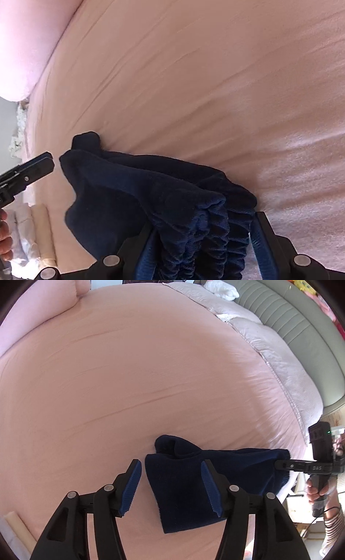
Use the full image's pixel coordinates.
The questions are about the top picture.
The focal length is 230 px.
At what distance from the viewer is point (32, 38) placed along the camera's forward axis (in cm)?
67.5

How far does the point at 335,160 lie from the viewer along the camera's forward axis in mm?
92

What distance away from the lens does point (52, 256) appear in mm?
402

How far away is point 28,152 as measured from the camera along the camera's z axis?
0.750m

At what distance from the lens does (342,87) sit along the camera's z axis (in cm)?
9.1

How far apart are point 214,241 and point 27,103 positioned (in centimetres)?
126.2

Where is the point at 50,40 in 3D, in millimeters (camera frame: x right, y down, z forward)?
(-491, -390, 728)

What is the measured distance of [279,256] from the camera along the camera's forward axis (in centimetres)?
6.7

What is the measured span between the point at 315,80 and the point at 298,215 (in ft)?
0.249

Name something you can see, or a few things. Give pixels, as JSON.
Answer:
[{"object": "pillow", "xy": [35, 14]}]

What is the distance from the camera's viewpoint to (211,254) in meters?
0.100

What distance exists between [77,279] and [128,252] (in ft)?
0.077

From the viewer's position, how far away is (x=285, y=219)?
0.107 metres

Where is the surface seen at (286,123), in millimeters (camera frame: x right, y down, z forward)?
(63, -10, 113)

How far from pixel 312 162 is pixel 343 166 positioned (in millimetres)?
17

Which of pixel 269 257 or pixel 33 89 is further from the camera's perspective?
pixel 33 89

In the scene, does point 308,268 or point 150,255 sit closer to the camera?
point 308,268

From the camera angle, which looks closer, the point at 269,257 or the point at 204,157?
the point at 269,257
